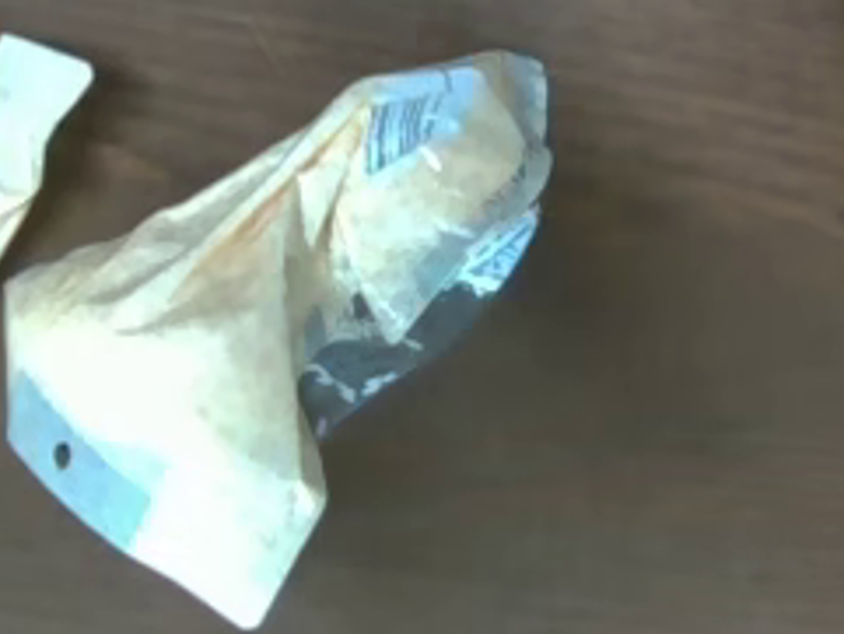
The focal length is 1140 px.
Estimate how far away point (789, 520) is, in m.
0.38
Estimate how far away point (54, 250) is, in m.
0.38
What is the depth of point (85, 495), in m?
0.33
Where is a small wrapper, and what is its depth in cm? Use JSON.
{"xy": [204, 338], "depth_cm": 31.5}
